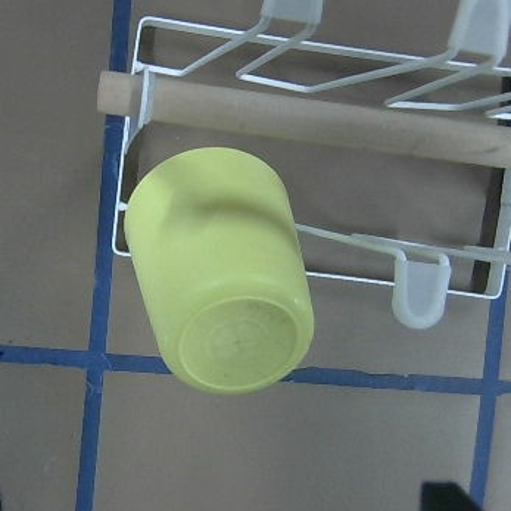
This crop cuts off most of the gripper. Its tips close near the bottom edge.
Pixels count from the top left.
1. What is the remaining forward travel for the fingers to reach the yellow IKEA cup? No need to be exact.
4 in.
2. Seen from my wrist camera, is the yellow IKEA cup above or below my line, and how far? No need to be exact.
2 in up.
